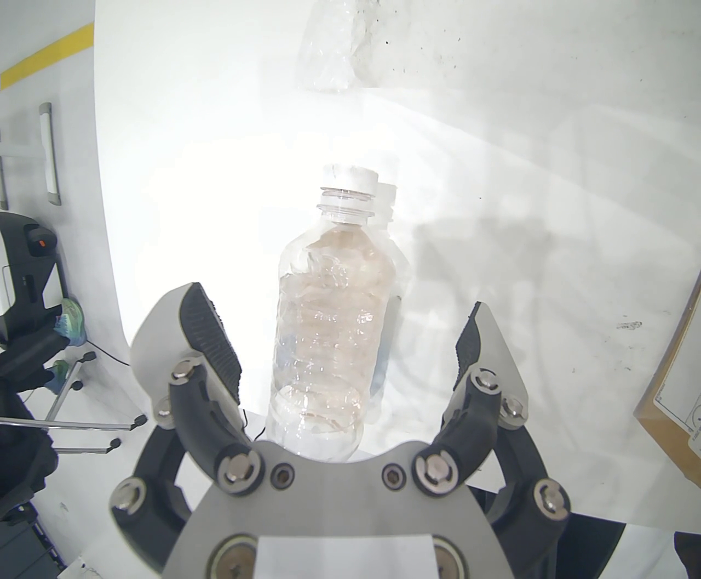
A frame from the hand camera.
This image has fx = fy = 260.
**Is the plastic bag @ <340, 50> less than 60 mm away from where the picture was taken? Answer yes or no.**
no

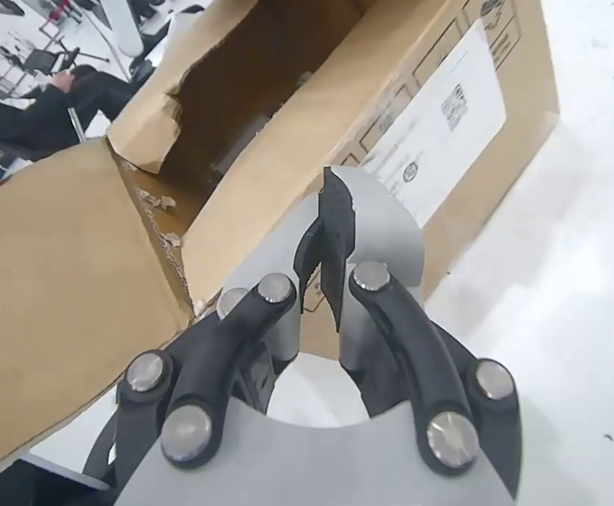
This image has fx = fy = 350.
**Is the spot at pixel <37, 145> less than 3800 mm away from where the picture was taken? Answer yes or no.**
yes

